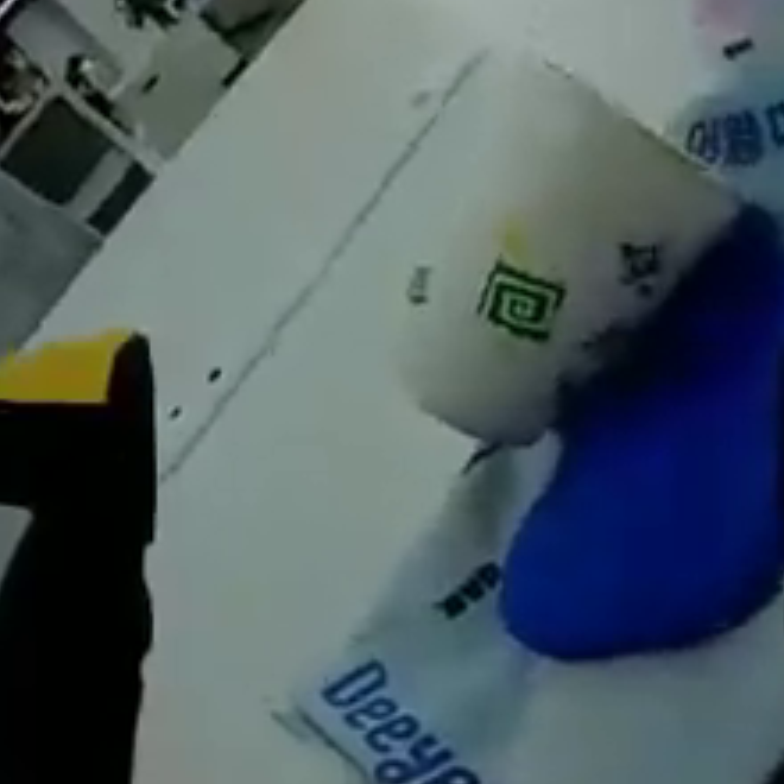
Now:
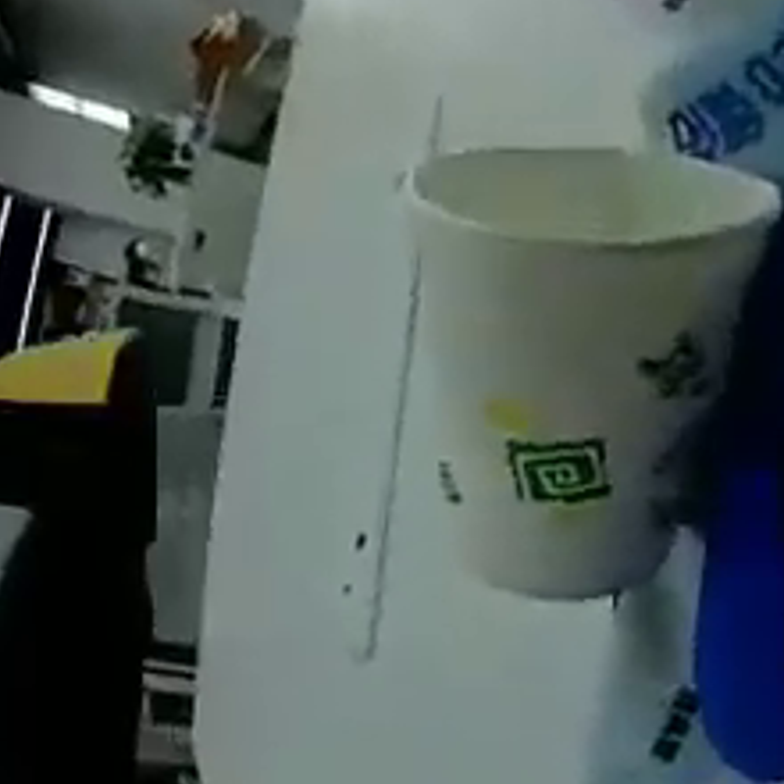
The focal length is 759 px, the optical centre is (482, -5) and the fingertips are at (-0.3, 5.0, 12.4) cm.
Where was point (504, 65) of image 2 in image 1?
[555, 46]
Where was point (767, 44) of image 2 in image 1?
out of view
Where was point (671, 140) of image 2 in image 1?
[685, 141]
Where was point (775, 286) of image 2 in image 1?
[715, 267]
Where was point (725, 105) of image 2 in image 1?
[740, 129]
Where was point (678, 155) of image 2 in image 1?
[688, 152]
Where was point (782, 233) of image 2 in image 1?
[737, 232]
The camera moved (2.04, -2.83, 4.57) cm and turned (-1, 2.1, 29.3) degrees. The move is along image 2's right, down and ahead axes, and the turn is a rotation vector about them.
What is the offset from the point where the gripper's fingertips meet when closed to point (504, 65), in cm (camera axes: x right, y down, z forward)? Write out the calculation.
Same point in image 1: (555, 46)
Lens distortion: small
With the camera's turn undone = (555, 46) rotated by (1, -2.1, -29.3) degrees = (540, -2)
Shift in y = -2 - 65 = -67 px
Pixels from centre = -2 - (-5) = 3 px
Depth = (focal length · move down - pixels from centre · move ahead) / shift = (759 · (-2.83) - 3 · 4.57) / (-67) = (-2147.97 - 13.71) / (-67) = -2161.68 / (-67) = 32.3 cm
Right of the camera = (x - centre x) · depth / focal length = (504 - 482) · 32.3 / 759 = 0.9 cm
Down from the camera = (y - centre y) · depth / focal length = (65 - (-5)) · 32.3 / 759 = 3.0 cm
From the fingertips = (right, down, depth) - fingertips = (0.9, 3.0, 32.3) - (-0.3, 5.0, 12.4) = (1.2, -2.0, 19.9) cm
Is that point where the fingertips would close? no
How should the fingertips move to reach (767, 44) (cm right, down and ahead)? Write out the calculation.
Same point in image 1: out of view, so can't triangulate
Depth ≈ 14.6 cm
Right of the camera ≈ 5.8 cm
Down from the camera ≈ 1.0 cm
From the fingertips = (right, down, depth) - fingertips = (5.8, 1.0, 14.6) - (-0.3, 5.0, 12.4) = (6.1, -4.0, 2.2) cm
Is that point where the fingertips would close? no
